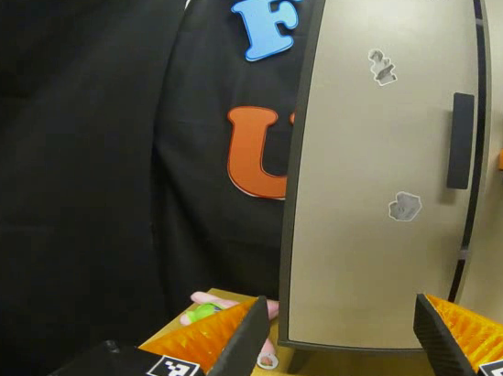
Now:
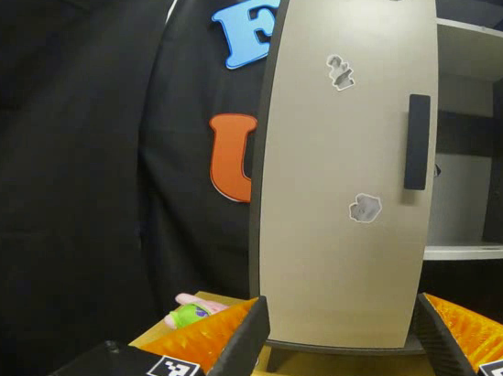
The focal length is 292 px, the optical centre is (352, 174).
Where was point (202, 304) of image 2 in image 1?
[220, 303]
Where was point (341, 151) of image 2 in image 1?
[382, 148]
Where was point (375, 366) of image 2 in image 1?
[396, 366]
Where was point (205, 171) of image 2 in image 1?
[222, 165]
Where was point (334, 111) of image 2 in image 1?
[376, 106]
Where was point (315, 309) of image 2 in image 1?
[346, 310]
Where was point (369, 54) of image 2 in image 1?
[410, 50]
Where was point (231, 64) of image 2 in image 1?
[251, 56]
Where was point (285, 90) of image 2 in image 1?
[325, 83]
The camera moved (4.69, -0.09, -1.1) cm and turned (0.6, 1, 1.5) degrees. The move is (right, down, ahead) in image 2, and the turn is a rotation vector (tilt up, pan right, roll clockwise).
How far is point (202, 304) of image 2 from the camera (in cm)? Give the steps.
Match in image 1: (220, 303)
Lens distortion: too large to triangulate
Depth by eye ≈ 50.5 cm
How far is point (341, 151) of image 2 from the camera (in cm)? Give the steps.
Match in image 1: (382, 148)
Lens distortion: small
Without the rotation = (382, 148) rotated by (-0.6, -1, -1.5) degrees = (376, 150)
Shift in x = 376 - 341 = 35 px
Pixels from centre = 376 - 352 = 24 px
Depth = (focal length * move right - pixels from centre * move ahead) / shift = (292 * 4.69 - 24 * (-1.1)) / 35 = (1369.48 - (-26.4)) / 35 = 1395.88 / 35 = 39.9 cm
